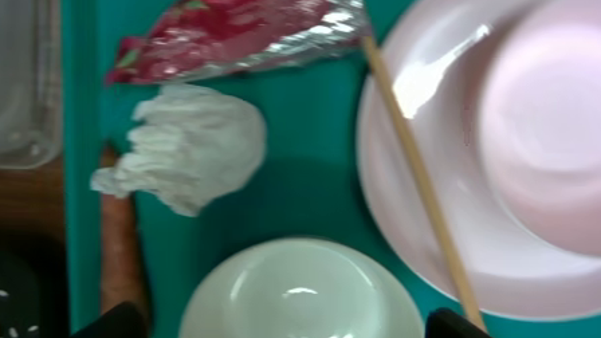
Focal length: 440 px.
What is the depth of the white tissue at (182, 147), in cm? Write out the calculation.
Actual size: about 6.5 cm
Endpoints: (129, 133), (256, 168)
Size in pixels = sqrt((256 - 129)^2 + (168 - 133)^2) = 132 px
Depth = focal length * actual size / size in pixels = 440 * 6.5 / 132 = 21.7 cm
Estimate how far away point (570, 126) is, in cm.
22.3
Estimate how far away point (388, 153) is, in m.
0.23
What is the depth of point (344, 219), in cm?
24.4
